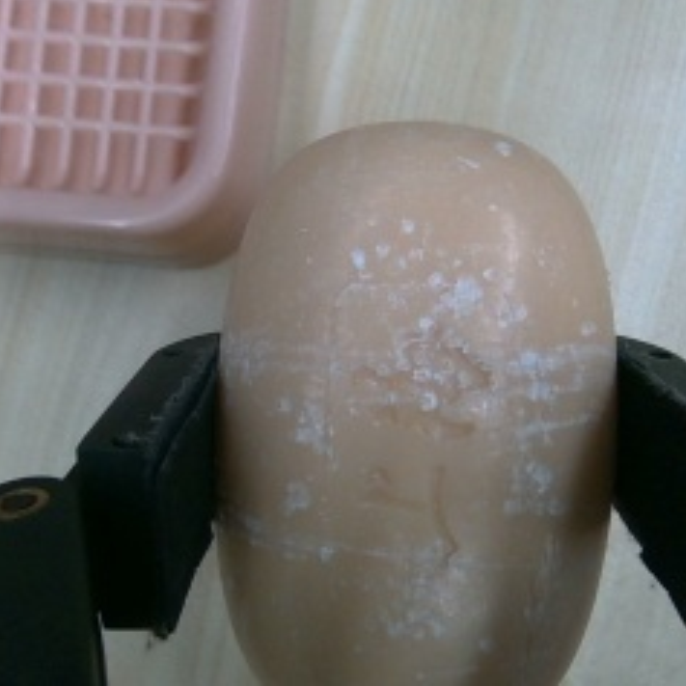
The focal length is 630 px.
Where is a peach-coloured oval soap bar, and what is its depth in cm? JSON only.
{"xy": [415, 473], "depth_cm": 7.3}
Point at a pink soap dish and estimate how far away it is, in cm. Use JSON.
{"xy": [53, 117], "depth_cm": 13.5}
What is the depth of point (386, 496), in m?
0.073
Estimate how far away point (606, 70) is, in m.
0.156
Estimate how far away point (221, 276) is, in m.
0.155
